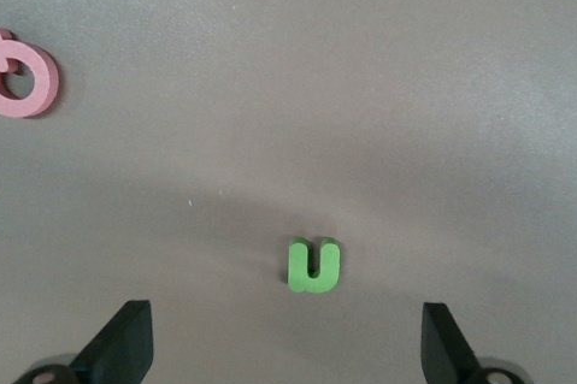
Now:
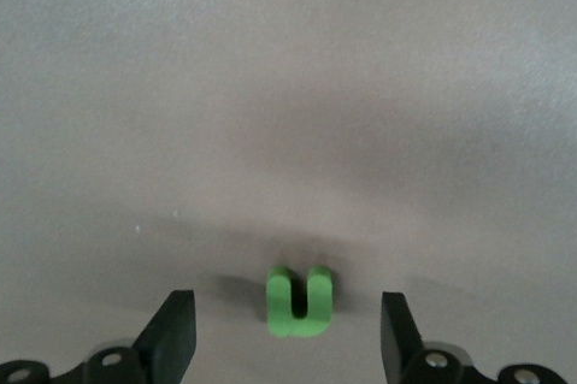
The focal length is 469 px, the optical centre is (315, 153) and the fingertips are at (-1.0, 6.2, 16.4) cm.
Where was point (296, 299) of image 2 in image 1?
[311, 261]
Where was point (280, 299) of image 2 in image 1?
[298, 261]
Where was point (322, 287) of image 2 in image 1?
[332, 252]
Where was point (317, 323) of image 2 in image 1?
[328, 281]
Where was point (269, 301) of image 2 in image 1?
[290, 263]
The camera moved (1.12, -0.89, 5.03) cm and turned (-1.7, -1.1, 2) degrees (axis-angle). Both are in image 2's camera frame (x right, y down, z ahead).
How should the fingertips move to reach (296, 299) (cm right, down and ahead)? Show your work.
In image 1: (311, 261)
Lens distortion: small
With the camera's turn undone = (311, 261) rotated by (1.7, 1.1, -2) degrees = (324, 246)
Shift in y = 246 - 299 = -53 px
Pixels from centre = 246 - 153 = 93 px
Depth = (focal length * move down - pixels from centre * move ahead) / shift = (469 * (-0.89) - 93 * 5.03) / (-53) = (-417.41 - 467.79) / (-53) = -885.2 / (-53) = 16.7 cm
Right of the camera = (x - centre x) * depth / focal length = (296 - 315) * 16.7 / 469 = -0.7 cm
Down from the camera = (y - centre y) * depth / focal length = (299 - 153) * 16.7 / 469 = 5.2 cm
From the fingertips = (right, down, depth) - fingertips = (-0.7, 5.2, 16.7) - (-1.0, 6.2, 16.4) = (0.3, -1.0, 0.3) cm
Between the fingers? yes
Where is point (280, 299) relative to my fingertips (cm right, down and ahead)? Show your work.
In image 1: (298, 261)
Lens distortion: small
With the camera's turn undone = (298, 261) rotated by (1.7, 1.1, -2) degrees = (311, 247)
Shift in y = 247 - 299 = -52 px
Pixels from centre = 247 - 153 = 94 px
Depth = (focal length * move down - pixels from centre * move ahead) / shift = (469 * (-0.89) - 94 * 5.03) / (-52) = (-417.41 - 472.82) / (-52) = -890.23 / (-52) = 17.1 cm
Right of the camera = (x - centre x) * depth / focal length = (280 - 315) * 17.1 / 469 = -1.3 cm
Down from the camera = (y - centre y) * depth / focal length = (299 - 153) * 17.1 / 469 = 5.3 cm
From the fingertips = (right, down, depth) - fingertips = (-1.3, 5.3, 17.1) - (-1.0, 6.2, 16.4) = (-0.3, -0.9, 0.7) cm
Between the fingers? maybe
